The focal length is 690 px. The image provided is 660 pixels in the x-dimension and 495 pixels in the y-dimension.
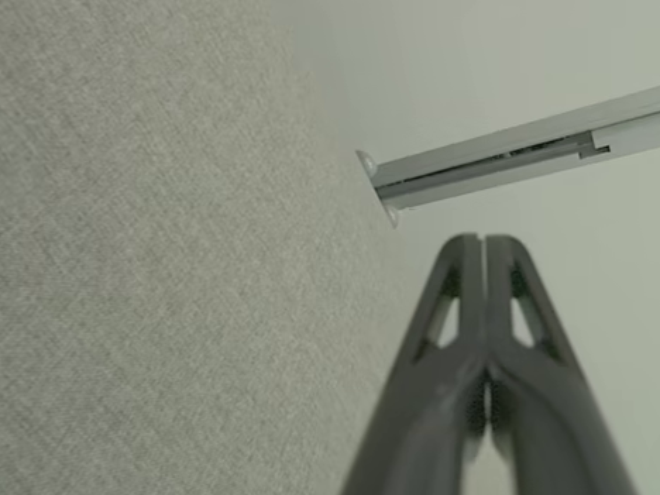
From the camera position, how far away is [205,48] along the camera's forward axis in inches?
11.88

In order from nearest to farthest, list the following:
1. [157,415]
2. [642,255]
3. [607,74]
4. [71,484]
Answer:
[71,484] < [157,415] < [607,74] < [642,255]

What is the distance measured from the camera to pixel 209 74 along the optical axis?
29.8 centimetres

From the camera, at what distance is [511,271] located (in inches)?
3.73

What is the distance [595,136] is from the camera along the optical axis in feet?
2.421

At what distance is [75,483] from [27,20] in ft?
0.422

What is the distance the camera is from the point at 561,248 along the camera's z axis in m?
0.830

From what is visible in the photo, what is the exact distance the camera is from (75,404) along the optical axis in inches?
7.85

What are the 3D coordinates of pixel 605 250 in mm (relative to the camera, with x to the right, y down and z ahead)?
(338, 6, 815)

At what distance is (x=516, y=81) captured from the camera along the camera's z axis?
722 millimetres

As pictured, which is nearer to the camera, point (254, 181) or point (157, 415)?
point (157, 415)

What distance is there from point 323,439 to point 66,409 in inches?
4.90

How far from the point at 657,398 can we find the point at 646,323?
143mm

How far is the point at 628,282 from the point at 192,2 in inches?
27.57

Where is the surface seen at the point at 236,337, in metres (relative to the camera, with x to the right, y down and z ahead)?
(-0.032, 0.032, 0.264)

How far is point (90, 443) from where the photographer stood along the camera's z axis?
201 millimetres

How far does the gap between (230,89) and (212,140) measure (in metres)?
0.037

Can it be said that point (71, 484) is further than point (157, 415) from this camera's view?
No

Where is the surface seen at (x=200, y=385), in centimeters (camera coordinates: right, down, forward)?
(-4.0, 4.4, 24.2)

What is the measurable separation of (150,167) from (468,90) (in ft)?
1.818

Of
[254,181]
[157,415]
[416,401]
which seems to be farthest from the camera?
[254,181]

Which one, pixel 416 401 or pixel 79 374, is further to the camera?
pixel 79 374

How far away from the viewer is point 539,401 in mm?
73
